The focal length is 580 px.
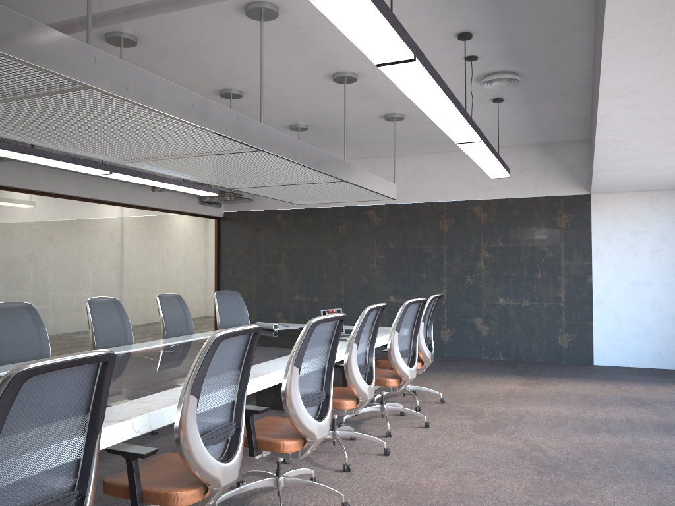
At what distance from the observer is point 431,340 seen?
6291mm

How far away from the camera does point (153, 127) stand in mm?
3687

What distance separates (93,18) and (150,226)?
5.80 m

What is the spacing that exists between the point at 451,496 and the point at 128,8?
3.81 m

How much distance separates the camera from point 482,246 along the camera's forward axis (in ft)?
30.6

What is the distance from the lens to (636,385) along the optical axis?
7140 mm

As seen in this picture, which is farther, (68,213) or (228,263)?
(228,263)

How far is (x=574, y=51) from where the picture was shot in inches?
204

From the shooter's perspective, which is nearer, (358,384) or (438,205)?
(358,384)

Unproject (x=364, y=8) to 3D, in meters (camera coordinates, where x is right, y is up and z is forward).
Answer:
(0.11, 0.97, 2.32)

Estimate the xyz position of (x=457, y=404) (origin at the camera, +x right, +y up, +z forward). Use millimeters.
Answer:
(1258, -1591, 6147)

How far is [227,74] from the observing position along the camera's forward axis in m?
5.79

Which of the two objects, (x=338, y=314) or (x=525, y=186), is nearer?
(x=338, y=314)

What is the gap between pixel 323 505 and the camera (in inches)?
138

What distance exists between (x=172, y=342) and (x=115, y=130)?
2.29 meters

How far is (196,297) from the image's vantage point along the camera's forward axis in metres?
10.7

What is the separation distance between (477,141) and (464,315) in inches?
203

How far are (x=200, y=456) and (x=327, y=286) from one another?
7.88 m

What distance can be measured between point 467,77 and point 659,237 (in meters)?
4.41

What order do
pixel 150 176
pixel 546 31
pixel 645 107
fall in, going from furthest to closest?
pixel 150 176, pixel 546 31, pixel 645 107

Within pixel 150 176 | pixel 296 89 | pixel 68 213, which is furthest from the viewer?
pixel 68 213

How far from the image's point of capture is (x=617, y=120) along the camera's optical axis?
4425 millimetres

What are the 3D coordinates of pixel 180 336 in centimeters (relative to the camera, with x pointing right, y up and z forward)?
(-158, -84, 589)
